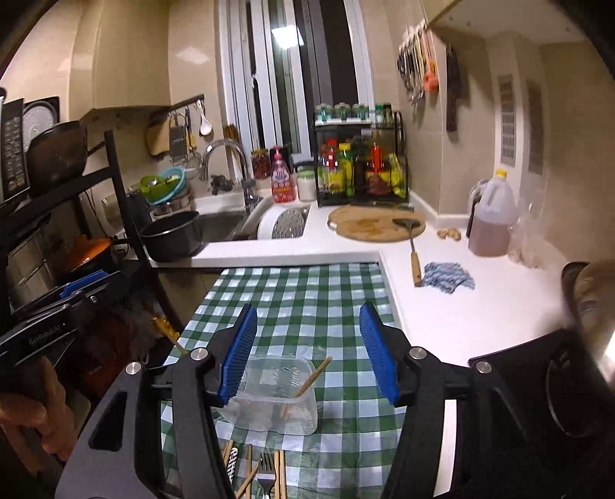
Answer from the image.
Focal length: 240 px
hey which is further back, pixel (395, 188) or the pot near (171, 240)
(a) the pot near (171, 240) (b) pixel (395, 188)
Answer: b
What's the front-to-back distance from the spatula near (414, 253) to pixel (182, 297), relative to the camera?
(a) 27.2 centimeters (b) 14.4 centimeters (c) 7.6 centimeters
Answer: a
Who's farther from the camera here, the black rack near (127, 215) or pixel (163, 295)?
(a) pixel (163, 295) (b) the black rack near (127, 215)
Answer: a
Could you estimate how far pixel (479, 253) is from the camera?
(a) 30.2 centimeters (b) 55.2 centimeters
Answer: b
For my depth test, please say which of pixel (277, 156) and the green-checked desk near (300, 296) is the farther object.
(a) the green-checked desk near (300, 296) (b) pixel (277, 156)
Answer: b
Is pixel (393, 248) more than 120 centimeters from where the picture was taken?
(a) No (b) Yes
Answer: a
